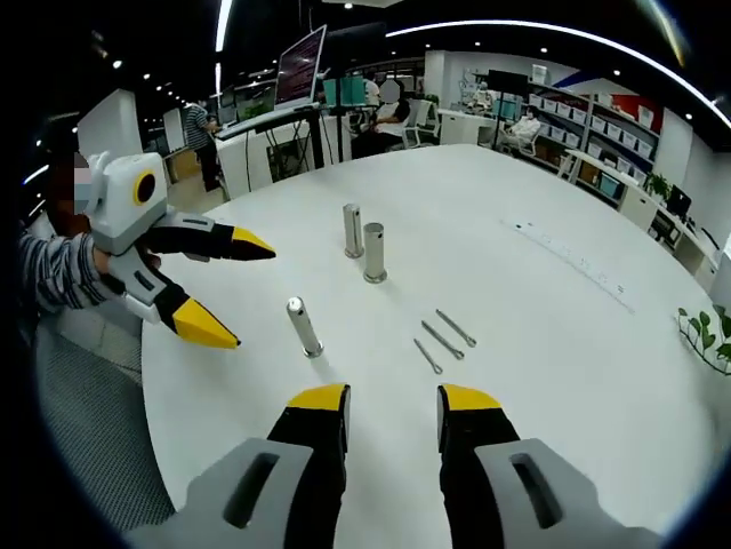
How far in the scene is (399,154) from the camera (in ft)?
2.21

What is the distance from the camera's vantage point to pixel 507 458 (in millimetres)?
49

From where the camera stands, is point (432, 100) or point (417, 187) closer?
point (417, 187)

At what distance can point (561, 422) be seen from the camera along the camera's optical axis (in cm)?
13.7

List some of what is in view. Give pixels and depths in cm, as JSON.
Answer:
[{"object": "cotter pins", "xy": [440, 336], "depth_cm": 21.0}]

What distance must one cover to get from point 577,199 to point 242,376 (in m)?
0.87

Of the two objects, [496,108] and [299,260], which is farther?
[496,108]

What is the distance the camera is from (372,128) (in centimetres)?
202.4

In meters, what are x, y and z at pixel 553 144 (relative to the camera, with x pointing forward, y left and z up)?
(3.256, -3.366, 2.626)

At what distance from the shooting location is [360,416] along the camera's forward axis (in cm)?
16.0

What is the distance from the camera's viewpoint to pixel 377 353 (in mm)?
201

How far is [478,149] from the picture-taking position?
0.83m

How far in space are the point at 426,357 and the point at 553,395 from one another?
12.8cm

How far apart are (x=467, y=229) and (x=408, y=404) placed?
0.28m

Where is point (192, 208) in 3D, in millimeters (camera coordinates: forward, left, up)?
(2166, 2266, 852)

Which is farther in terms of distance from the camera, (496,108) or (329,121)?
(496,108)

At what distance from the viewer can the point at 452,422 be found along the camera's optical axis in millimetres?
75

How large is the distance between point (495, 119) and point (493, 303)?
4.04 meters
